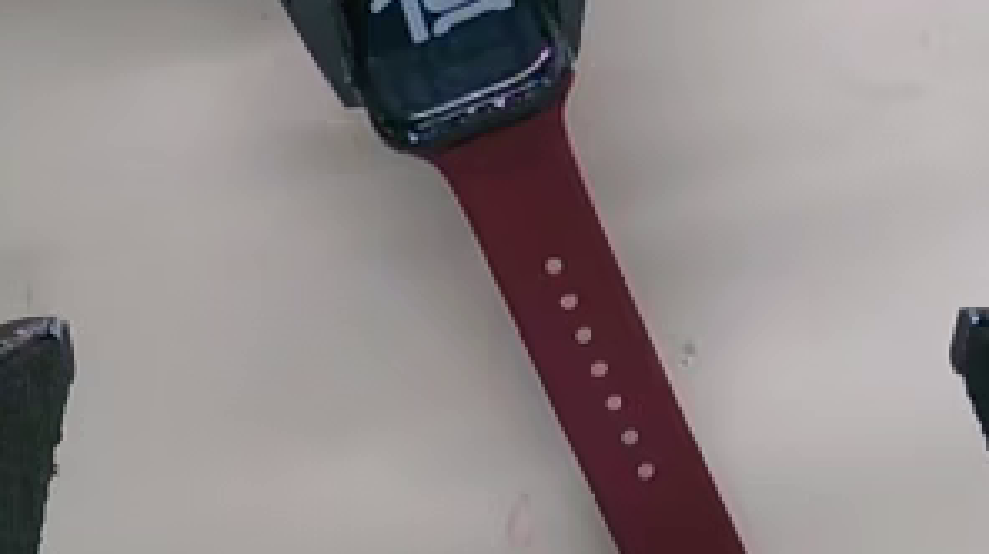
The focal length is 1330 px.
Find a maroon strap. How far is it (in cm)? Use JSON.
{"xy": [519, 185], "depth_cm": 21.0}
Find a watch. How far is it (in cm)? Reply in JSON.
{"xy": [459, 45], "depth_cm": 20.3}
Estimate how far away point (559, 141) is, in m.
0.21
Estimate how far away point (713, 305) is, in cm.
26.1
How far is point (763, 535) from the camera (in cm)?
23.1
